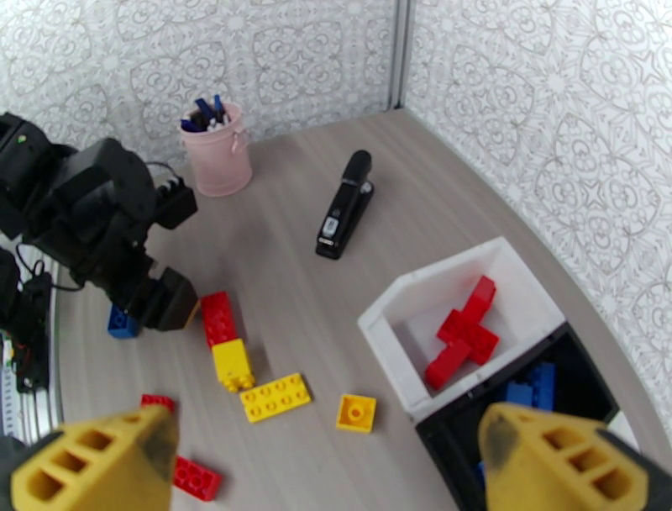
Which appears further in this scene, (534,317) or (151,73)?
(151,73)

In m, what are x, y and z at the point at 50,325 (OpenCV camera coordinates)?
(-0.399, 0.093, 0.360)

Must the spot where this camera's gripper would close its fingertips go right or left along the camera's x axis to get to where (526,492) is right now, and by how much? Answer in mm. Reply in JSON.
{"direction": "right", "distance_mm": 44}

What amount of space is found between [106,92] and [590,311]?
853mm

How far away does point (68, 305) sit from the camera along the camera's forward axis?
38.2cm

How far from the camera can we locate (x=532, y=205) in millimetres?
493

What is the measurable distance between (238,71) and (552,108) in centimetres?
53.0

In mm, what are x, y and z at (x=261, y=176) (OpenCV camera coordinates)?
(-112, -131, 538)

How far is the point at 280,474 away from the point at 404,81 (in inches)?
29.13

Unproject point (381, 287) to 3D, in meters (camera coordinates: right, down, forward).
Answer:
(0.058, 0.033, 0.413)

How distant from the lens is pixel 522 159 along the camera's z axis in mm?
482

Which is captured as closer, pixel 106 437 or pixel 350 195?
pixel 106 437

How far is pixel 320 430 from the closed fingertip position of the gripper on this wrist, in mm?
248

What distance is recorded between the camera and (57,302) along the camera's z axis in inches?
15.13

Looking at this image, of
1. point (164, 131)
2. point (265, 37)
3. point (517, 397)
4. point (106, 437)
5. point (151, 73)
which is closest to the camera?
point (106, 437)

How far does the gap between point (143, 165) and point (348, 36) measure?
537 mm

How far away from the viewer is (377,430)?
0.31 metres

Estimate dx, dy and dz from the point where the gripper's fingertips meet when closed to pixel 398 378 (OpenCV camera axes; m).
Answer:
(0.059, 0.061, 0.219)

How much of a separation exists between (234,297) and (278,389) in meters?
0.13

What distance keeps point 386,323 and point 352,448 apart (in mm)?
127

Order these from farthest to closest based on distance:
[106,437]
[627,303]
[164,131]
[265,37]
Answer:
[164,131] → [265,37] → [627,303] → [106,437]

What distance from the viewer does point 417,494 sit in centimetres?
26.6

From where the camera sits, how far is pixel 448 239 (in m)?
0.46

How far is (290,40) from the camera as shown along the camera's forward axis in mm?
551

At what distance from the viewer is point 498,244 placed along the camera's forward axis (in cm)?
35.2

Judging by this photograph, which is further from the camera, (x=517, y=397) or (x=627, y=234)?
(x=627, y=234)

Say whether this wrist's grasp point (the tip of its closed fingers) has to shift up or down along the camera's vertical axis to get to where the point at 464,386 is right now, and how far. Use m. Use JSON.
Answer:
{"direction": "down", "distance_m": 0.056}
